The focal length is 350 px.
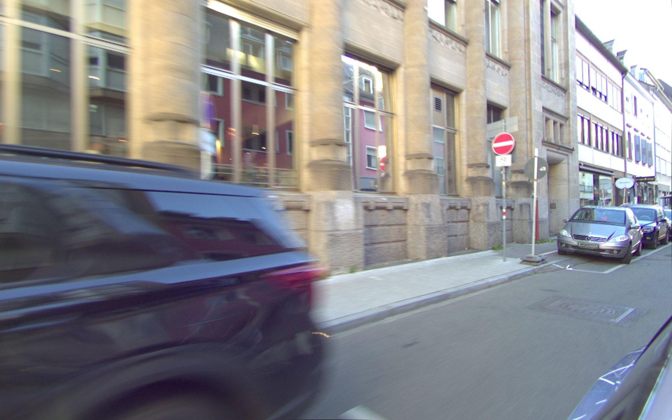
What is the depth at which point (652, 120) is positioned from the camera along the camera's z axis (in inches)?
1267

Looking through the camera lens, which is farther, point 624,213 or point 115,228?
point 624,213

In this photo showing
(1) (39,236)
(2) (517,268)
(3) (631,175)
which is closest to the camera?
(1) (39,236)

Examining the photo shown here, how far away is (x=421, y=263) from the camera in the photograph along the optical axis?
28.4 ft

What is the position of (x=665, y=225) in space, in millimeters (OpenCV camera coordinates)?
(12728, 702, 13247)

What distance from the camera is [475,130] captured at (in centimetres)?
1203

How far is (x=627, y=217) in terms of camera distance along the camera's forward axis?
11.2 m

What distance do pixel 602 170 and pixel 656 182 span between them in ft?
53.7

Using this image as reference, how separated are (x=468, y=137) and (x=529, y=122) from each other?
411 cm

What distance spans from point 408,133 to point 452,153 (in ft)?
10.2

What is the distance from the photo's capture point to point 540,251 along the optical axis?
1121 centimetres

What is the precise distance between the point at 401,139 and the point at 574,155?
1219 centimetres

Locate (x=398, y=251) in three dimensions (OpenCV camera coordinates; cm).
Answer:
(182, 119, 948)

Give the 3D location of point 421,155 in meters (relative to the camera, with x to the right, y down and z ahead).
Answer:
(2.53, -1.36, 9.77)

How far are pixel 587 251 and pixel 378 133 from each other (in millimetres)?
7200

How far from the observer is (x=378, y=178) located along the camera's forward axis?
379 inches

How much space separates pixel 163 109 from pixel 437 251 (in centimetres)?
747

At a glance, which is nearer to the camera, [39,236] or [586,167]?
[39,236]

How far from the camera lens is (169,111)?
5.55m

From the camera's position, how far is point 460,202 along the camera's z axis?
37.3ft

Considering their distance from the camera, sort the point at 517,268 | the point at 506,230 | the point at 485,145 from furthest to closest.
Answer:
the point at 506,230 > the point at 485,145 > the point at 517,268

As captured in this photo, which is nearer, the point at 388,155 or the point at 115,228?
the point at 115,228

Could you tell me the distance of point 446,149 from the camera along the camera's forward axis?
11814 mm
